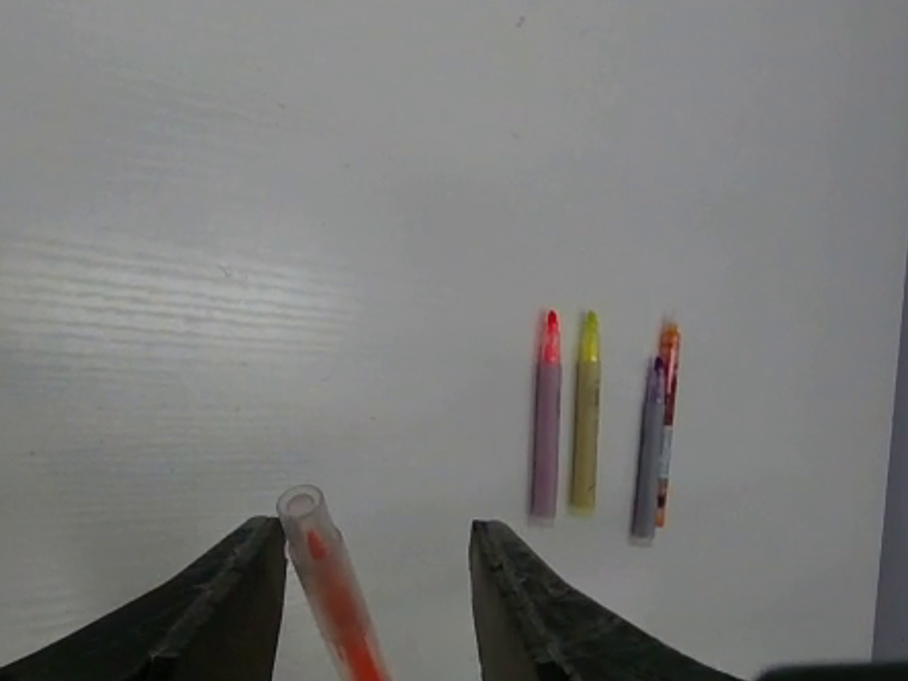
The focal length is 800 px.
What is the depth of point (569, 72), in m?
0.384
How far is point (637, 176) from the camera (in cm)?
42.3
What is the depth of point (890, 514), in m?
0.696
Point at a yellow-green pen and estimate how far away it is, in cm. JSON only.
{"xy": [589, 346], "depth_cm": 40.7}
